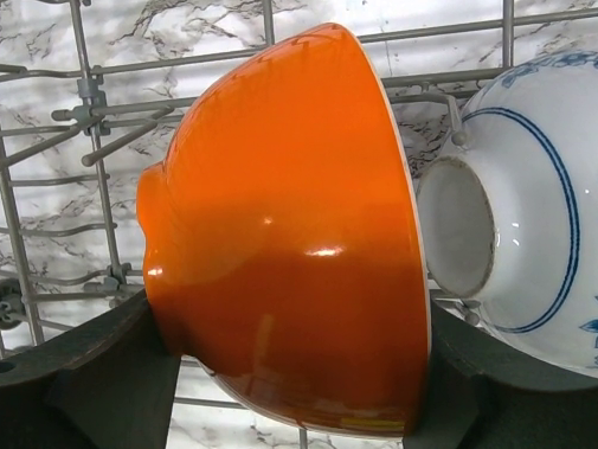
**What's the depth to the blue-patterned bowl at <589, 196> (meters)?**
0.119

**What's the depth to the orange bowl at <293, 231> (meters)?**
0.095

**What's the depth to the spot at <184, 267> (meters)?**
0.106

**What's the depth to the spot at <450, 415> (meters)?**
0.080

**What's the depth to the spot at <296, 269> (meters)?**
0.095

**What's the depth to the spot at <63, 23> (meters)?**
0.294

